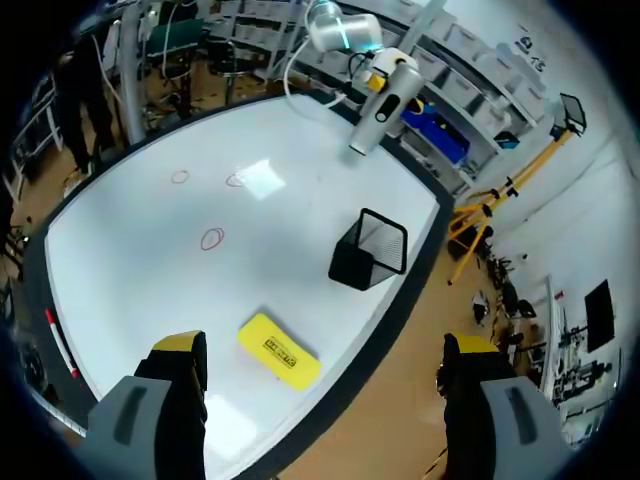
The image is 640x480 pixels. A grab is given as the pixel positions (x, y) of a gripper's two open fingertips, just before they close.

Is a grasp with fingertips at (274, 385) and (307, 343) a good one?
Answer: Yes

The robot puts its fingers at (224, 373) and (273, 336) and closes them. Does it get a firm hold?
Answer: No

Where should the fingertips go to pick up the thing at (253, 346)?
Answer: [[260, 372], [295, 335]]

